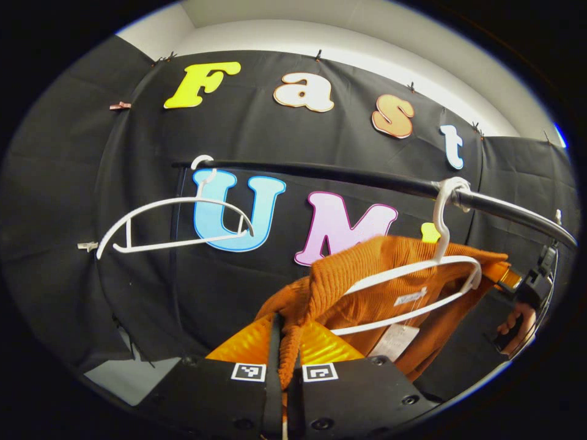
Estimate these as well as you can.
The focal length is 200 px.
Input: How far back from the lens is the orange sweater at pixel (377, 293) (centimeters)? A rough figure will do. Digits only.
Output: 16
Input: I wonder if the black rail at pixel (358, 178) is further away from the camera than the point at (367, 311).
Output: Yes
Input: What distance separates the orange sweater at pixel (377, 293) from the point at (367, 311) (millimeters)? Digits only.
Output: 25
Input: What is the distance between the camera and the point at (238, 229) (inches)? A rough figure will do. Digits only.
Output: 25
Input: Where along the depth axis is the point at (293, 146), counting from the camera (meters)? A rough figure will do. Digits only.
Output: 0.69
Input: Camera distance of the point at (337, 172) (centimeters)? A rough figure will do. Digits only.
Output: 20
